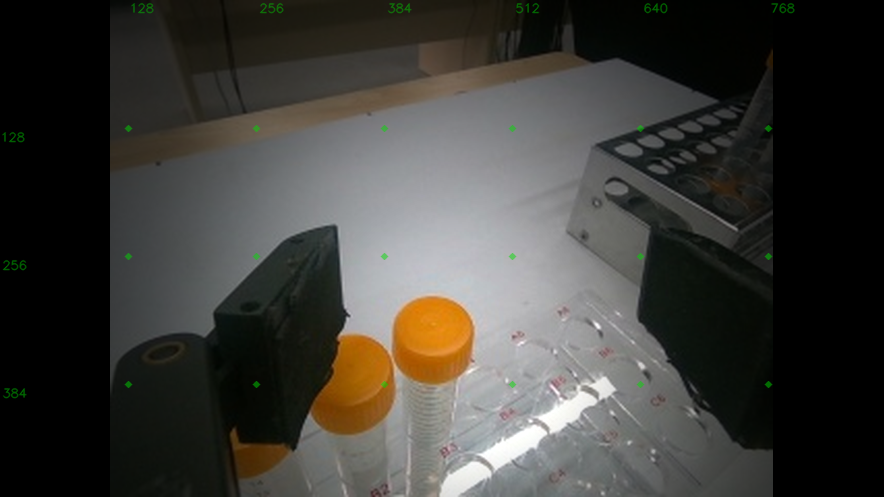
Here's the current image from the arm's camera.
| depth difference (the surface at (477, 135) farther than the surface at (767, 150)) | 14.8cm |
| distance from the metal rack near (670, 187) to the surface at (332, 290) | 22.7cm |
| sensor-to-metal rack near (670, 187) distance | 25.6cm |
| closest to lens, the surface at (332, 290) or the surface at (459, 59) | the surface at (332, 290) |
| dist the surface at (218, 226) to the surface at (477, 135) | 24.9cm |
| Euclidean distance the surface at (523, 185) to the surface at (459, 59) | 171.5cm |
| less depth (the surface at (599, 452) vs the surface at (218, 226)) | the surface at (599, 452) |
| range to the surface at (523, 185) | 38.2cm |
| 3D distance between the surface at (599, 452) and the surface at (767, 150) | 25.9cm |
